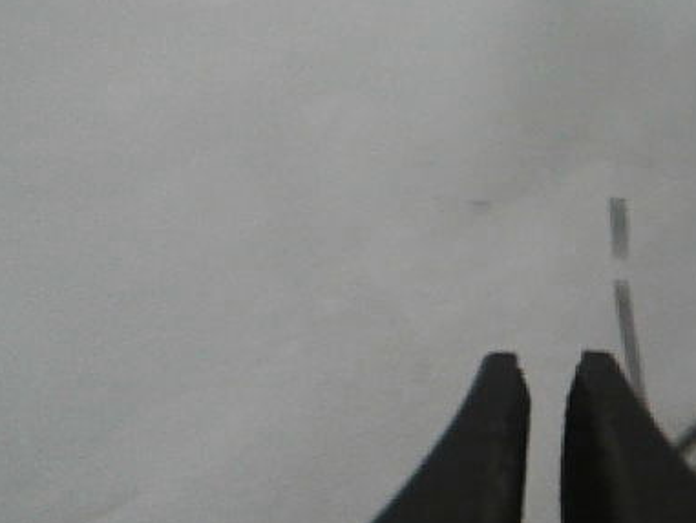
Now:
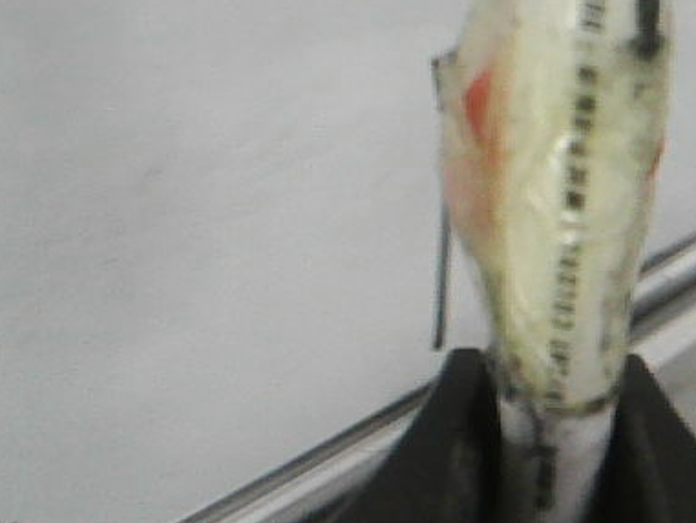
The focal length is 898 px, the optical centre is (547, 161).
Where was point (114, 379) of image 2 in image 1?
hidden
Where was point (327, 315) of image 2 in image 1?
hidden
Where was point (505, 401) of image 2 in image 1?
on the gripper
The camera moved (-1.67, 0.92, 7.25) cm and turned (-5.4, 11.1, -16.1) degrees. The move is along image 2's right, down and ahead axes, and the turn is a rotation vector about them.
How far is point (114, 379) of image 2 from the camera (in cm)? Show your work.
In image 1: hidden, so can't triangulate
Depth ≈ 17.6 cm
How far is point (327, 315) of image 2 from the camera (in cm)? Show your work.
In image 1: hidden, so can't triangulate
Depth ≈ 21.3 cm
